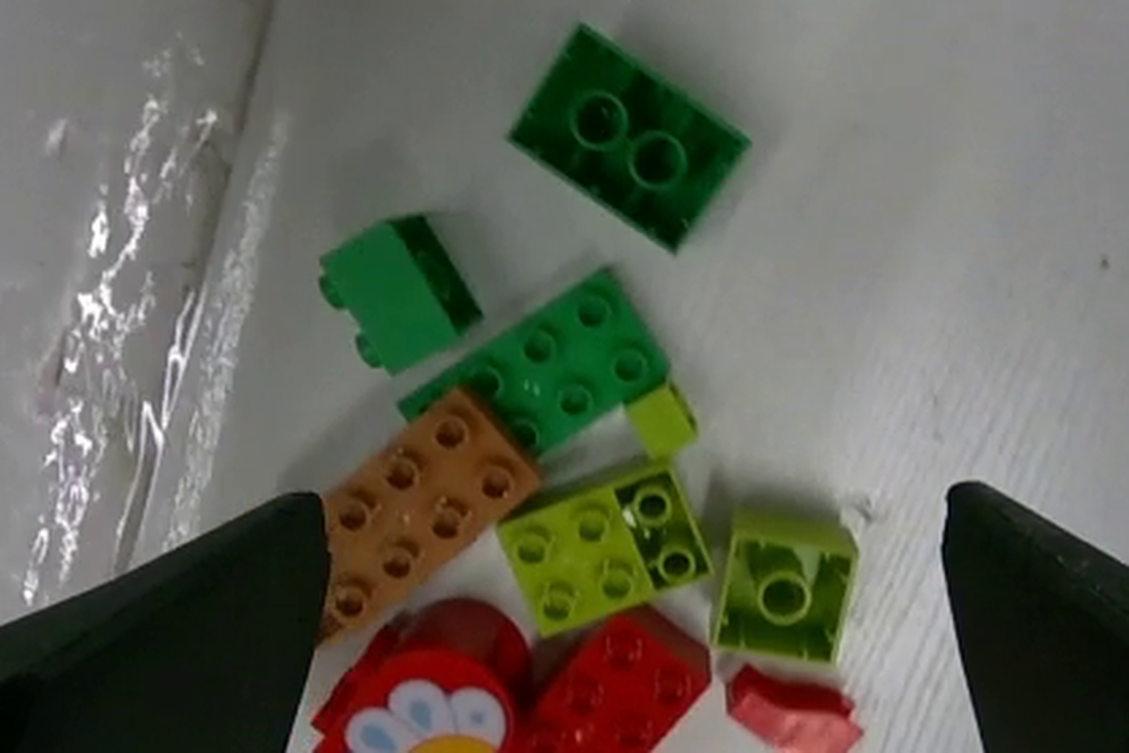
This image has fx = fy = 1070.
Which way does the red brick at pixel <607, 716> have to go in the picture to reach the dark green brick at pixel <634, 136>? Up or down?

Up.

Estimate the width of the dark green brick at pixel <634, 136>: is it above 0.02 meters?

Yes.

